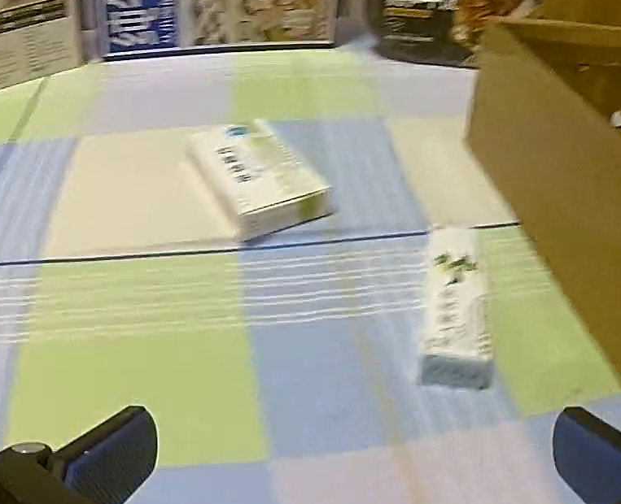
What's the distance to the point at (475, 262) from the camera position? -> 392 mm.
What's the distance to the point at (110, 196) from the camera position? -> 471 mm.
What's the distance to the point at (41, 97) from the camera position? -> 597 mm.
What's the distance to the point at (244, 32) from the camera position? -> 673 mm.
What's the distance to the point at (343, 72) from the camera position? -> 660 mm.
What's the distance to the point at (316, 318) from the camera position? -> 384 mm.
